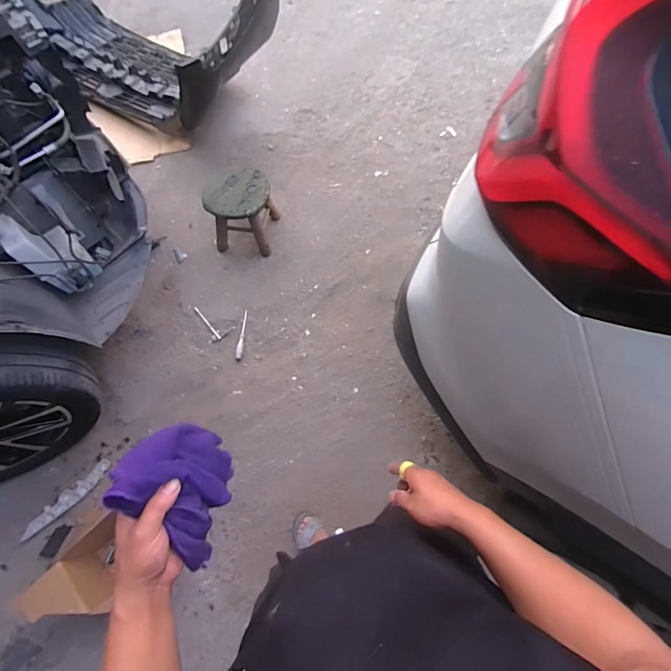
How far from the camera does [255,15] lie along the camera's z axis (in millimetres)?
1636

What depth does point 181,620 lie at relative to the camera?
3.989 ft

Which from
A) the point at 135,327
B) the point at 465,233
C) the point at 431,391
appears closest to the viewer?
the point at 465,233

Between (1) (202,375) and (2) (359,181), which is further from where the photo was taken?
(2) (359,181)

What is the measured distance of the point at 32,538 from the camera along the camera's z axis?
1.31 meters

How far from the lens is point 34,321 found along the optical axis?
1.00m

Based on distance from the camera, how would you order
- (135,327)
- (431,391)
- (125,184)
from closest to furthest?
(431,391) < (125,184) < (135,327)

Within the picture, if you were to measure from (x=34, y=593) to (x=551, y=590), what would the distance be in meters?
1.35

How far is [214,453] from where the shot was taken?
0.46 m

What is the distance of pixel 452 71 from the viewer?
230.7 centimetres

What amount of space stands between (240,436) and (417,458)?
0.67 meters

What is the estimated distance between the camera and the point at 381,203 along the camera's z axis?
1.90 metres

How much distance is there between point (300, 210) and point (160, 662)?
1.79m

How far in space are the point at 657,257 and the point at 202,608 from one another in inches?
58.82

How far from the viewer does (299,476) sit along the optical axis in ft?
4.58

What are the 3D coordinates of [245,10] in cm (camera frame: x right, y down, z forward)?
(-37.4, -136.0, 158.3)

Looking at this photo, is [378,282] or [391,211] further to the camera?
[391,211]

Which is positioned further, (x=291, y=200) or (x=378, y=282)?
(x=291, y=200)

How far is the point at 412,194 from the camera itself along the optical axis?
1.91m

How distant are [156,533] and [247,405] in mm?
1121

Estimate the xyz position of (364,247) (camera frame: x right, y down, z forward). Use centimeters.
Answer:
(14.1, -42.2, 182.3)

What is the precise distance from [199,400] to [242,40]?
61.46 inches

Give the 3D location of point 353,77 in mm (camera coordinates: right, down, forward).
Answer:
(111, -1576, 2310)
